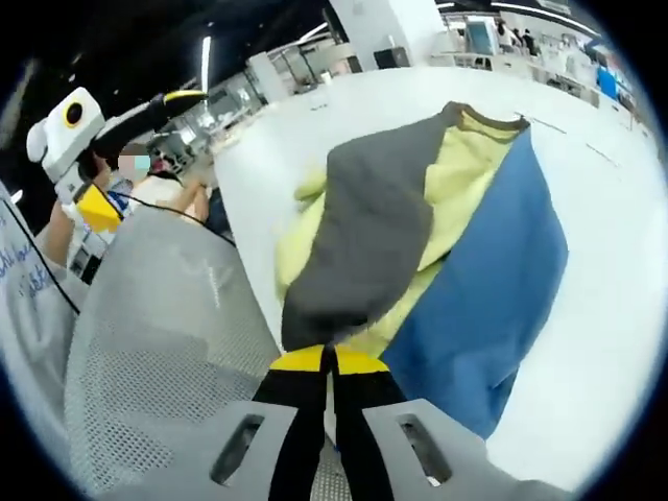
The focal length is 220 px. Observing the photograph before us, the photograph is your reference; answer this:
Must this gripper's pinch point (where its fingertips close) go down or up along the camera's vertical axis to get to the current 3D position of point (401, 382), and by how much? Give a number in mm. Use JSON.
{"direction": "down", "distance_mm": 28}

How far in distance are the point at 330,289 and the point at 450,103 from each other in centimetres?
36.2

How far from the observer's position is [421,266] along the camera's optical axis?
0.162 meters

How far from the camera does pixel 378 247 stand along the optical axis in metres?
0.174

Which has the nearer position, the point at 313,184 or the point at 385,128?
the point at 313,184

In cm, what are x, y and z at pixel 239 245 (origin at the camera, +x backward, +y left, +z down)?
(-30.1, 12.9, -0.9)

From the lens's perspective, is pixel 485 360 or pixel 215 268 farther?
pixel 215 268

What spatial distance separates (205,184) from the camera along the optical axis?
116.0cm

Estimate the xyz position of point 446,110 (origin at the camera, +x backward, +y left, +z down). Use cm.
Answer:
(-28.0, -19.9, -24.1)

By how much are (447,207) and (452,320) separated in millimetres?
106

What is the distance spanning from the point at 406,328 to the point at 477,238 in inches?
3.41

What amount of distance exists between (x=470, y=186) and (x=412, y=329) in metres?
0.143

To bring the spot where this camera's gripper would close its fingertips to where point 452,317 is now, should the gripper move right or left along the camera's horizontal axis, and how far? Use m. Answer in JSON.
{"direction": "right", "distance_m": 0.067}

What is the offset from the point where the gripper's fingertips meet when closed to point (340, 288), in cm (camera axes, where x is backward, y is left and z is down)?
(-3.3, 0.3, -2.8)

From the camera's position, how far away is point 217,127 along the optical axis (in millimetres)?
4584

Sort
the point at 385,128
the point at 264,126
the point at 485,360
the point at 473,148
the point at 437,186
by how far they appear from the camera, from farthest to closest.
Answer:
the point at 264,126, the point at 385,128, the point at 473,148, the point at 437,186, the point at 485,360

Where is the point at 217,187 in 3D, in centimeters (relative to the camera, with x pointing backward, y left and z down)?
(-118.5, 67.7, -39.2)

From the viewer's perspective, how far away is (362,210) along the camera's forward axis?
200mm

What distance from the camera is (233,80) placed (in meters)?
5.348

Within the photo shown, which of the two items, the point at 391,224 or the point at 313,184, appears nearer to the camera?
the point at 391,224

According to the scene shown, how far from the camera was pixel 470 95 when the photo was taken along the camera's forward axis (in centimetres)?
37.1

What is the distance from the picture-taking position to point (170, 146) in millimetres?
5215

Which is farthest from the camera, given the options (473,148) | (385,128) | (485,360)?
(385,128)

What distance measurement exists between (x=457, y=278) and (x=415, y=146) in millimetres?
190

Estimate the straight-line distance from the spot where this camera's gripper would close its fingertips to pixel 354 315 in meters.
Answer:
0.024

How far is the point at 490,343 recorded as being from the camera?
3.88 inches

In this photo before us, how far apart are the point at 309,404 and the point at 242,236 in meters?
0.292
